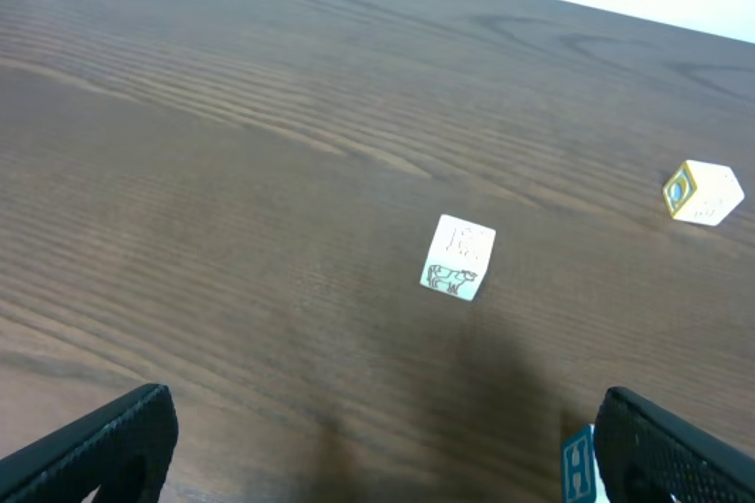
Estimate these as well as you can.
Q1. For the next grasp on the cow drawing at x=442, y=275, shift left or shift right? Tell me briefly.
A1. Hmm, right.

Q2. For the next grasp on the cube at x=704, y=193, shift left or shift right? Tell me briefly.
A2. Hmm, right.

Q3. How far forward along the approach axis does the cow drawing at x=442, y=275 sit relative to the gripper's fingertips? Tell me briefly.
A3. 13.9 cm more.

Q4. Compute the depth of the cube at x=704, y=193 in camera coordinates. Answer in a sentence.
A4. Its depth is about 28.8 cm.

